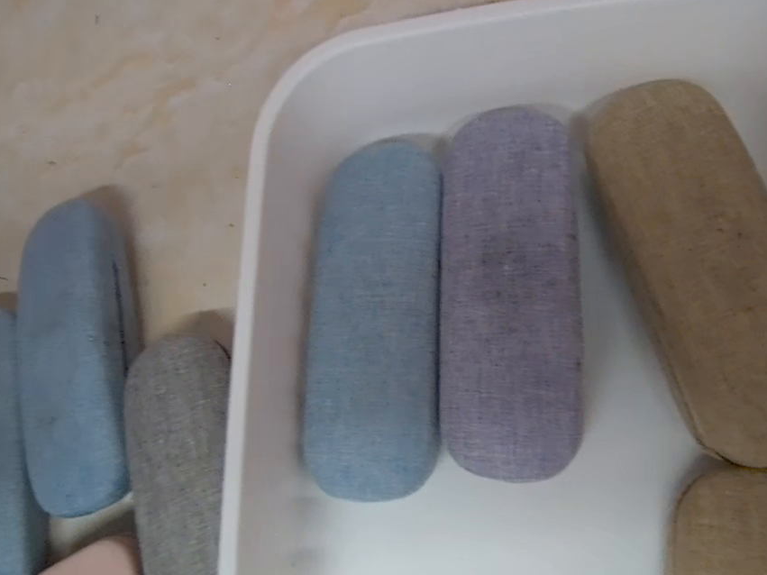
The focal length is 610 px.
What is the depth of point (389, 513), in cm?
29.2
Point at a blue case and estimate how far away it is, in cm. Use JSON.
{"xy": [73, 285], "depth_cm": 32.7}
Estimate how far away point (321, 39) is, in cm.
36.9
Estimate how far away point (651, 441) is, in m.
0.275
